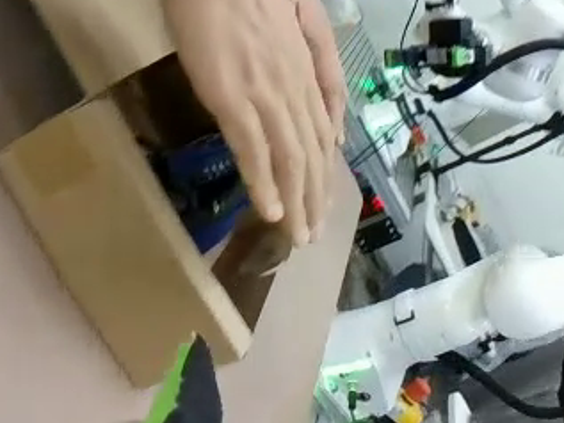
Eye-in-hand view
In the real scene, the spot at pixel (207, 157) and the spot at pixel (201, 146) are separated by one centimetre, point to point.
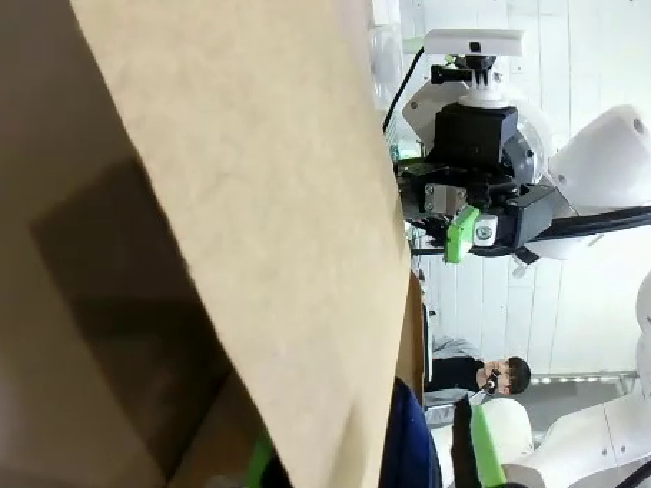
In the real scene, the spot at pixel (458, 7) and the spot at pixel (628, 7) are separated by one hundred five centimetres, point to point.
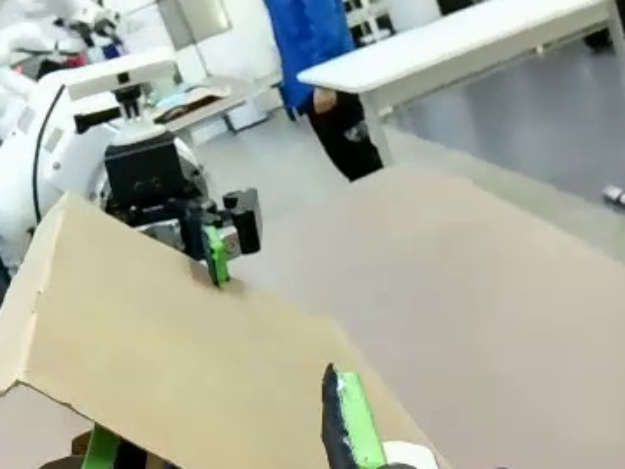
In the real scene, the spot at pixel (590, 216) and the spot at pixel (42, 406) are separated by two hundred sixteen centimetres, point to point.
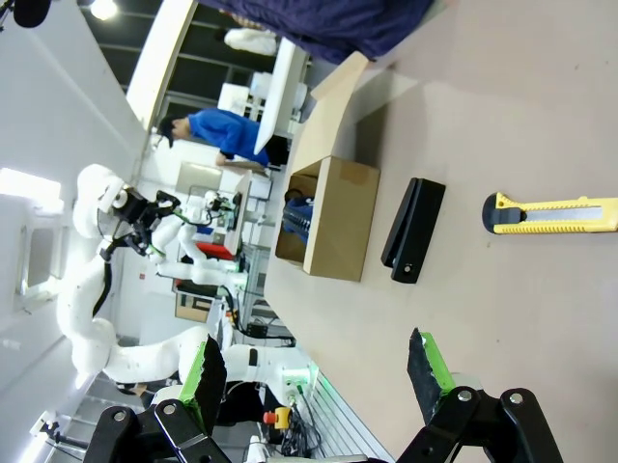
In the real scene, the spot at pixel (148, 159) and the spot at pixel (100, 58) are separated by three hundred four centimetres, point to point.
